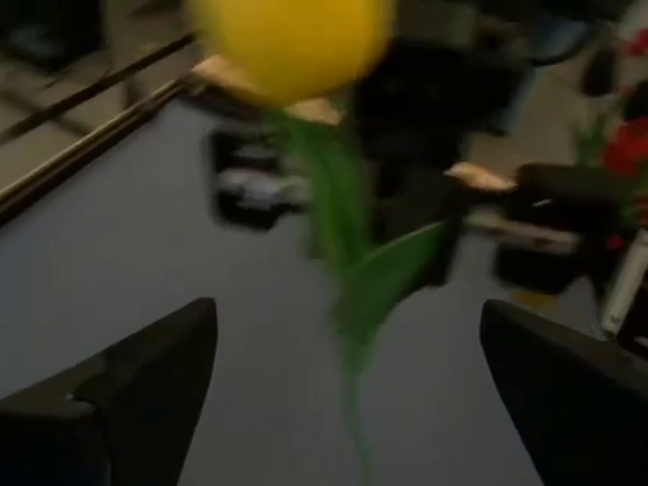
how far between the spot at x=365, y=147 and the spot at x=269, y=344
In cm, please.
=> 29.3 cm
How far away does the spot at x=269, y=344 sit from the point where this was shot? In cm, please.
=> 45.3 cm
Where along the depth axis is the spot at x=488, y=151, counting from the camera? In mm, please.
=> 2753 mm
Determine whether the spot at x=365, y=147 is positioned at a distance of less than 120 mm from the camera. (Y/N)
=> N
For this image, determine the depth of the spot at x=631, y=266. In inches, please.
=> 25.1 in
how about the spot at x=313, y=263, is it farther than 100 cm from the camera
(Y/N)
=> N
